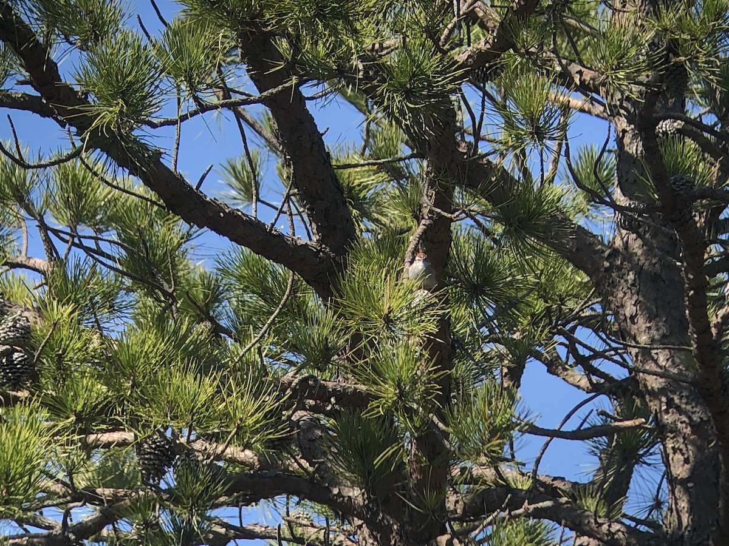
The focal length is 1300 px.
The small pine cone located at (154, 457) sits 1.38 meters from the camera.
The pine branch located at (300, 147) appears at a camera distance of 1.57 meters.
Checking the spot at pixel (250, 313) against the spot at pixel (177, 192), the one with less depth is the spot at pixel (177, 192).
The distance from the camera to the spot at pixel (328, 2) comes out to 1.31 meters.
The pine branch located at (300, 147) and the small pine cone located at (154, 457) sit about 0.42 meters from each other.
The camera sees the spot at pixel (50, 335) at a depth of 1.38 meters.
